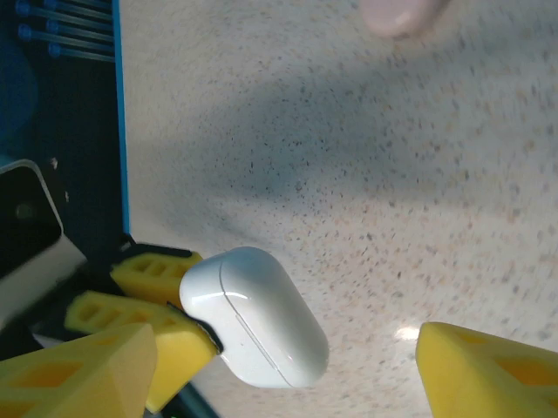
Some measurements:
1. Ranking the case seen at 254,318 and pixel 482,44 by distance from the camera, which comes out farther?
Pixel 482,44
2. Report the depth value at pixel 51,181.
0.165 metres
3. Estimate the distance between the camera and pixel 185,131.
0.412 metres
4. How far is pixel 94,70 from where the picture was taken?
0.624 metres
